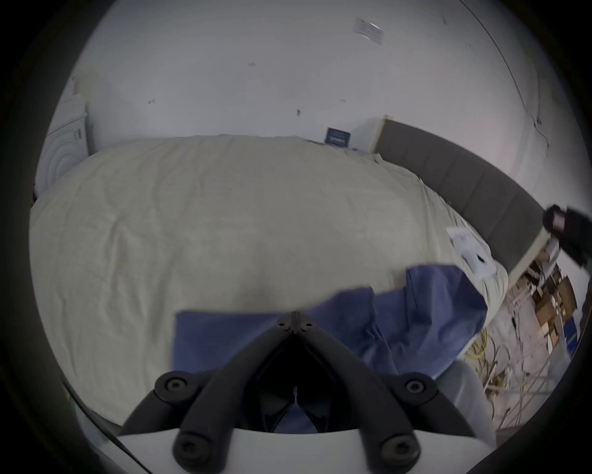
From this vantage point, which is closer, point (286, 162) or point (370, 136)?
point (286, 162)

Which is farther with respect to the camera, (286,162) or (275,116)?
(275,116)

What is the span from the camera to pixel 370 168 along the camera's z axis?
654mm

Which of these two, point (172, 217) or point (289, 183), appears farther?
point (289, 183)

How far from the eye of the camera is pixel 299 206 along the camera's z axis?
0.334 m

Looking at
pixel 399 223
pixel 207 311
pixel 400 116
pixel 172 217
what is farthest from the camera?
pixel 400 116

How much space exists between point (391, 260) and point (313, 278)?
149 mm

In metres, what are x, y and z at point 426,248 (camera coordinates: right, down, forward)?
(0.287, 0.024, 0.317)

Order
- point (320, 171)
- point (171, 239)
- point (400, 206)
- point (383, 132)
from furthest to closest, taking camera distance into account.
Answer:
point (383, 132) > point (320, 171) > point (400, 206) > point (171, 239)

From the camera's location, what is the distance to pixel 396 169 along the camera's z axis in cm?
74.6

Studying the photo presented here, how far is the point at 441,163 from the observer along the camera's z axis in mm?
553

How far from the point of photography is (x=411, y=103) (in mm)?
938

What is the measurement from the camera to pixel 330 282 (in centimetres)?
22.0

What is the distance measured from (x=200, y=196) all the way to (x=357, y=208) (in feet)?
1.095

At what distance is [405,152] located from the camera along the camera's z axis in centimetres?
75.1

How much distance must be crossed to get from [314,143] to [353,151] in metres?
0.240

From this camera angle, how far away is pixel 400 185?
22.36 inches

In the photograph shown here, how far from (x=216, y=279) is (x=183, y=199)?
19.7 cm

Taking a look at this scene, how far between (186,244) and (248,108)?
3.411 feet

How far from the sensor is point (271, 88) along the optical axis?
80.1 centimetres

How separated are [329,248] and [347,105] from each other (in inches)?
46.83

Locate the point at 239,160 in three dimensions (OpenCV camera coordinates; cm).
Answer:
(-17.1, -23.0, 47.2)

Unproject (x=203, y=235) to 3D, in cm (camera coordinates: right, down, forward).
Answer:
(-13.7, -0.3, 23.4)
